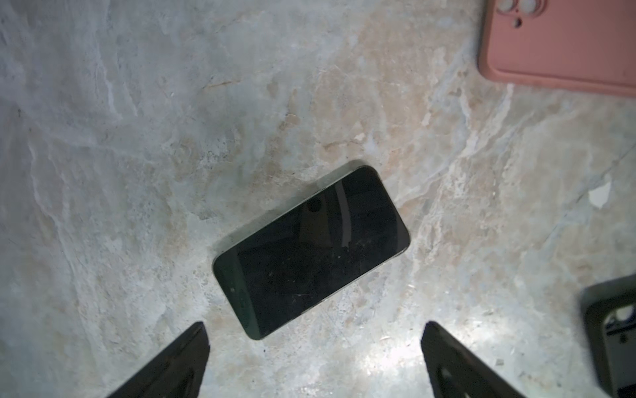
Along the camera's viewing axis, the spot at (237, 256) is 17.5 cm out.
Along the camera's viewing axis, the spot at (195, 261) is 18.6 cm out.
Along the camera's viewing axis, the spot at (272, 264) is 17.5 cm out.
